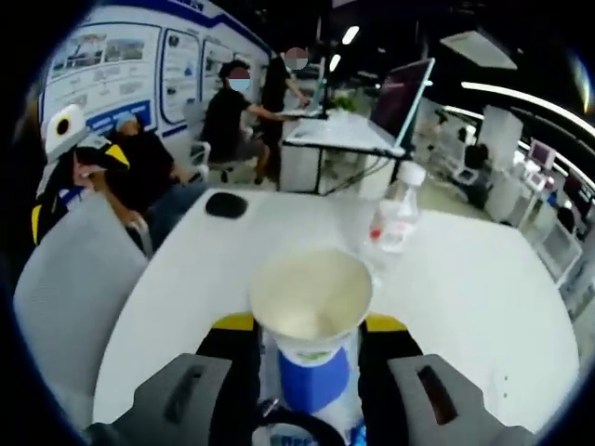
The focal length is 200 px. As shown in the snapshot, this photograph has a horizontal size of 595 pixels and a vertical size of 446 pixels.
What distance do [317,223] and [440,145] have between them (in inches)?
138.72

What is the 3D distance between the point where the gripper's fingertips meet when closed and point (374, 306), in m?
0.16

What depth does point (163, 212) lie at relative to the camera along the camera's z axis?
630 millimetres

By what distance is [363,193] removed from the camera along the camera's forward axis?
1952 millimetres

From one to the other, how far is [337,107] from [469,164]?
7.051 feet

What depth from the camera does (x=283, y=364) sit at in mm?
173

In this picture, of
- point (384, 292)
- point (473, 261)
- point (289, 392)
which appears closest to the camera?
point (289, 392)

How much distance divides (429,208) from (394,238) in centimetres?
240.8

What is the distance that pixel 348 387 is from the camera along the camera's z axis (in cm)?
15.2

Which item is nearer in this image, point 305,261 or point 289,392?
point 305,261

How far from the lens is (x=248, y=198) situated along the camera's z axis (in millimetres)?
447

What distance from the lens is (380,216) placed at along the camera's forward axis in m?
0.24

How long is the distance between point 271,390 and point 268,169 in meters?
1.92

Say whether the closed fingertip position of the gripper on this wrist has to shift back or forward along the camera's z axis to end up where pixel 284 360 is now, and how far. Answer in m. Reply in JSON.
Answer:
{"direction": "forward", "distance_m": 0.048}

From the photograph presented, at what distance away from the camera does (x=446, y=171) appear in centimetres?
242.7

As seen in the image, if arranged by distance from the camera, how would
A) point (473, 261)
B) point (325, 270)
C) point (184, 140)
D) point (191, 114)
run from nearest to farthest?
point (325, 270) → point (473, 261) → point (191, 114) → point (184, 140)

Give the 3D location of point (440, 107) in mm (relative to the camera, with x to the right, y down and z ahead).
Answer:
(3454, -3096, 3524)

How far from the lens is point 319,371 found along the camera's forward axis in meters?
0.17

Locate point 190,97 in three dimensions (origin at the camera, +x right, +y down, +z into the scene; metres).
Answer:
(-1.272, -1.413, 1.517)

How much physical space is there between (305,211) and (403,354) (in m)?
0.38

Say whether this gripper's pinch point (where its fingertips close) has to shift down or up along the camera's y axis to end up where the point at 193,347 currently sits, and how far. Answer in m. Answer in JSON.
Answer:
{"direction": "down", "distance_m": 0.090}

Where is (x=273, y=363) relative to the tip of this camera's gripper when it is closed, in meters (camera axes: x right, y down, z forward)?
(-0.047, 0.094, 0.047)

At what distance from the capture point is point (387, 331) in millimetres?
80

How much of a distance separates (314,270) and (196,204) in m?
0.40

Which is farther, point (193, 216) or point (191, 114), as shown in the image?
point (191, 114)

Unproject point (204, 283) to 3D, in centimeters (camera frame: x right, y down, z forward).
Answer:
(-15.1, 8.4, 25.2)
